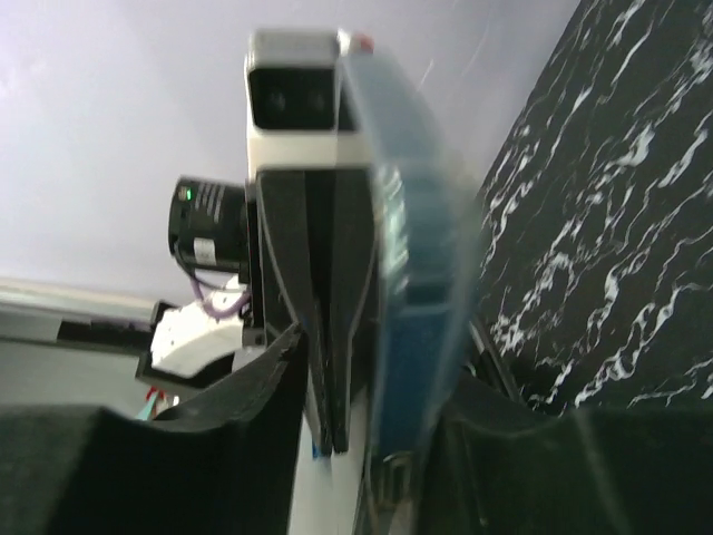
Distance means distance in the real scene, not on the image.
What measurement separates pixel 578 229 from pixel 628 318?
0.405ft

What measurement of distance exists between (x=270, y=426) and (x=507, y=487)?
46mm

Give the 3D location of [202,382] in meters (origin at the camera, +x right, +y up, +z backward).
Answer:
(-0.187, -0.134, -0.526)

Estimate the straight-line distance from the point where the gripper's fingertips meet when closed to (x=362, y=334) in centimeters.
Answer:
2.8

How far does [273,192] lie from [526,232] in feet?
1.520

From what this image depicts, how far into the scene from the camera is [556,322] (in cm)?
49.6

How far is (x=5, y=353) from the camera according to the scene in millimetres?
2888

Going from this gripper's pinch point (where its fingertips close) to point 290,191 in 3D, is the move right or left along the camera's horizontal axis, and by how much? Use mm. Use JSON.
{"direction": "left", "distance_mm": 29}

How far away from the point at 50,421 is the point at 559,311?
0.528 meters

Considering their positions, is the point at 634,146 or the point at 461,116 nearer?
the point at 634,146

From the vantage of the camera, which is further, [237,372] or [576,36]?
[576,36]

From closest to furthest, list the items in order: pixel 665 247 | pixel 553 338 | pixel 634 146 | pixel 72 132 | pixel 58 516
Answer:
pixel 58 516 < pixel 665 247 < pixel 634 146 < pixel 553 338 < pixel 72 132

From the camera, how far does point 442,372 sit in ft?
0.247

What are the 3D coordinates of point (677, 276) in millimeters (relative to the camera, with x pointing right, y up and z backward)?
(274, -4, -369)

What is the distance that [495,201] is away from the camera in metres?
0.664

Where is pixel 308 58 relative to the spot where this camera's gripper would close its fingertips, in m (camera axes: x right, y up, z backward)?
(-0.020, 0.111, -0.037)

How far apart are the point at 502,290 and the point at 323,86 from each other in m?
0.476

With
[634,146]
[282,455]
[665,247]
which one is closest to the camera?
[282,455]

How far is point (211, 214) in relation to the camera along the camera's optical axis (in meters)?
0.277

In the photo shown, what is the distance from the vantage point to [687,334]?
35.2 centimetres

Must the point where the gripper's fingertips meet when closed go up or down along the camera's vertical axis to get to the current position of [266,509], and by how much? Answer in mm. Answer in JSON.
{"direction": "down", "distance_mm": 24}

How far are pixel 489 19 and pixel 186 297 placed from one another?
2.335 feet

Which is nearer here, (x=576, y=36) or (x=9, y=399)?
(x=576, y=36)

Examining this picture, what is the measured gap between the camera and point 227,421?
2.56 inches

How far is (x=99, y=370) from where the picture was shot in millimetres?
3014

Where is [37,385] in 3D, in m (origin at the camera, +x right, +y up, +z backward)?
(-2.099, -0.742, -2.832)

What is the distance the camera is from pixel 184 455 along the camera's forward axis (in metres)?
0.047
